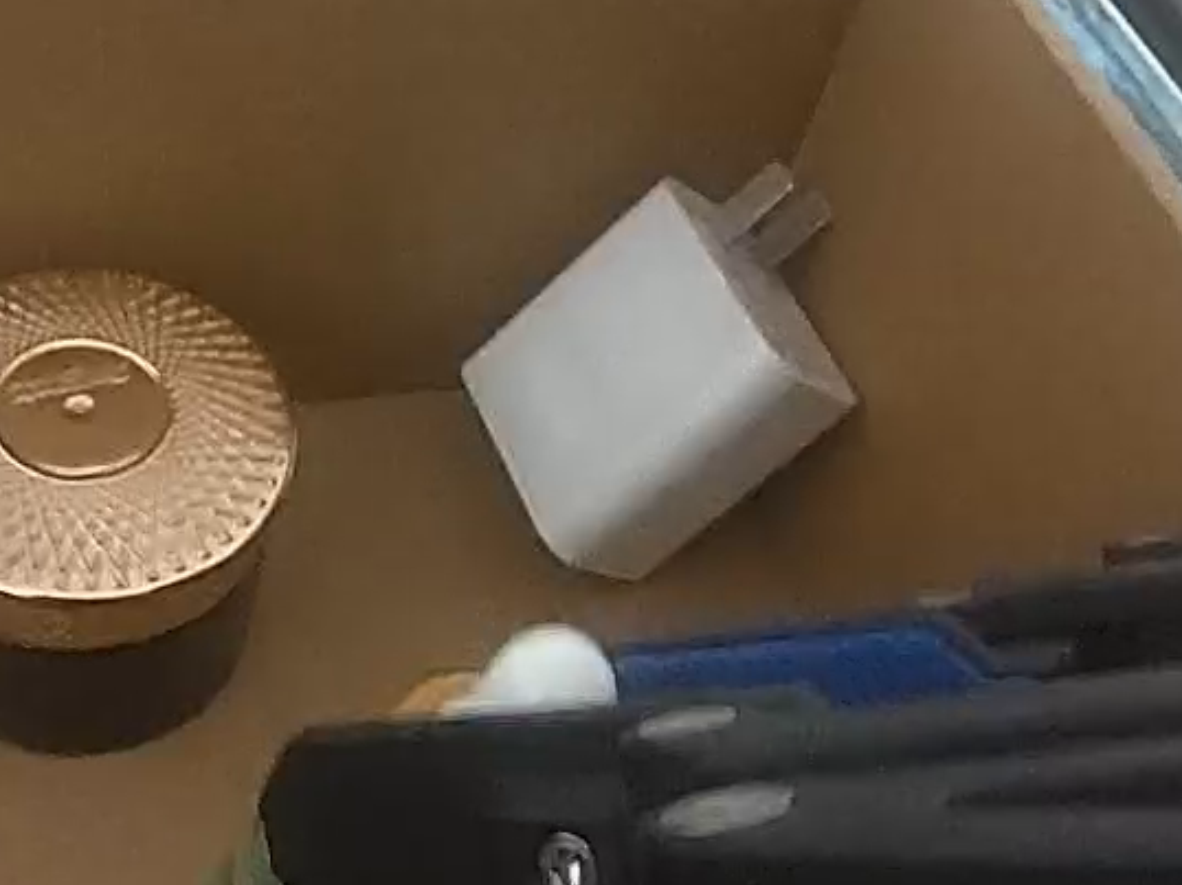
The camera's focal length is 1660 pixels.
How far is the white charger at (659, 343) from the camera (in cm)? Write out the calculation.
Actual size ≈ 4.7 cm
Edge pixels: (583, 251), (771, 477)
Size in the image = √((771 - 583)² + (477 - 251)²) = 294 px
Depth = focal length × actual size / size in the image = 1660 × 4.7 / 294 = 26.5 cm
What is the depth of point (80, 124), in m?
0.21
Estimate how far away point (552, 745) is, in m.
0.11
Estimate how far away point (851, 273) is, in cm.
25.2
